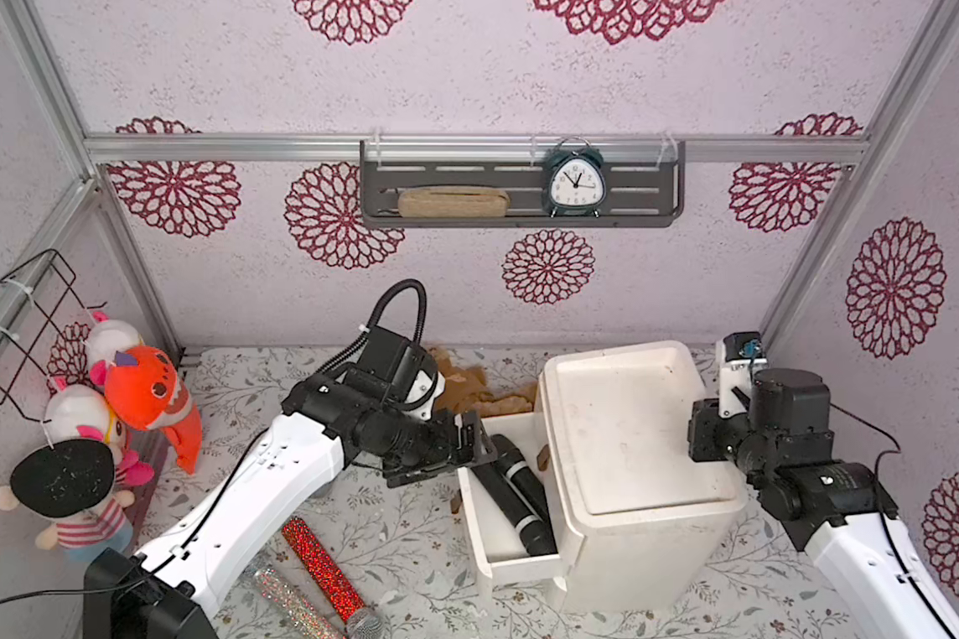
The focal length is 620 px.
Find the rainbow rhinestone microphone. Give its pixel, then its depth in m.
(311, 625), 0.856 m
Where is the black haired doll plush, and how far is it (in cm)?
(72, 481), 78.3 cm
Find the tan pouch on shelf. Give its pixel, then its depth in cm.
(412, 202), 90.4 cm
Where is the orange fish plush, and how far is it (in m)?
(145, 385), 0.901 m
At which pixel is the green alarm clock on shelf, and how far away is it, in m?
(575, 179), 0.918 m
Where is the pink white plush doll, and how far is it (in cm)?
(88, 412), 87.0 cm
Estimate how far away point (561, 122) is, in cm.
93.7
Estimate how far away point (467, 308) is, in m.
1.223
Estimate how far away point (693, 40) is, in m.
0.849
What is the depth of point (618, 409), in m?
0.828
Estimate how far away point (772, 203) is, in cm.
104.7
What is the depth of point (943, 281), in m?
0.848
